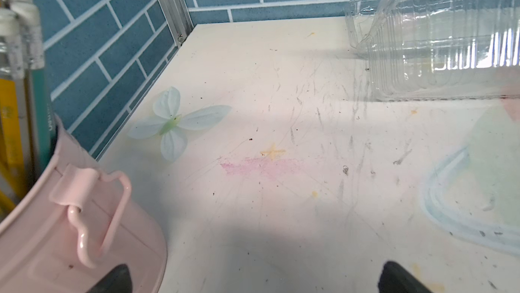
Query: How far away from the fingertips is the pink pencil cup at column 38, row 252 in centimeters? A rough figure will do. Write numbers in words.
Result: nine centimetres
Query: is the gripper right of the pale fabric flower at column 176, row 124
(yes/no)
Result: yes
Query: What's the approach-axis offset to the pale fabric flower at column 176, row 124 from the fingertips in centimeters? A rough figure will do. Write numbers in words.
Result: nineteen centimetres
